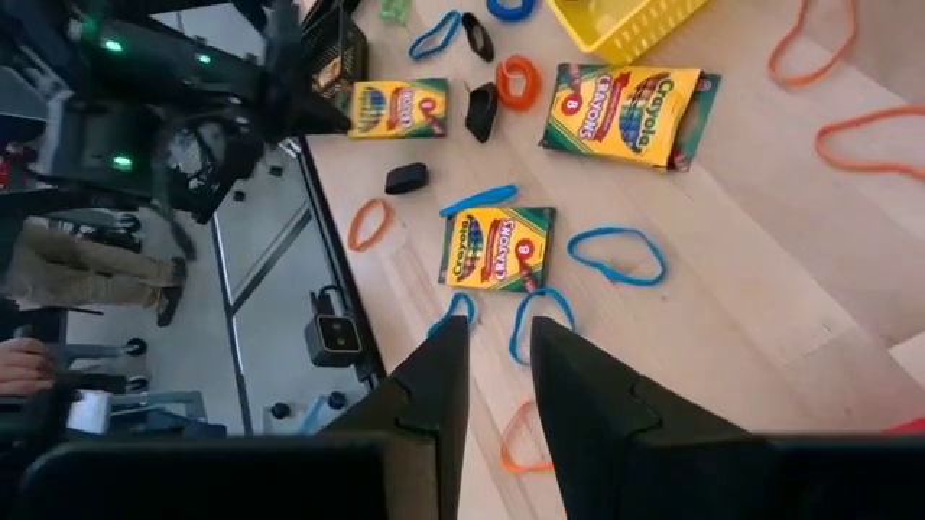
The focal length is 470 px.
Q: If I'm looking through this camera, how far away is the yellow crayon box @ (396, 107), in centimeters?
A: The yellow crayon box @ (396, 107) sits about 50.1 cm away.
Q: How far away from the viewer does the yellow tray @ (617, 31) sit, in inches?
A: Depth: 12.3 in.
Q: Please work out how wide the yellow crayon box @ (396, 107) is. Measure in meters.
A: That'd be about 0.062 m.
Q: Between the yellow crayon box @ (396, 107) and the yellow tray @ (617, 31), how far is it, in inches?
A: 10.1 in or so.
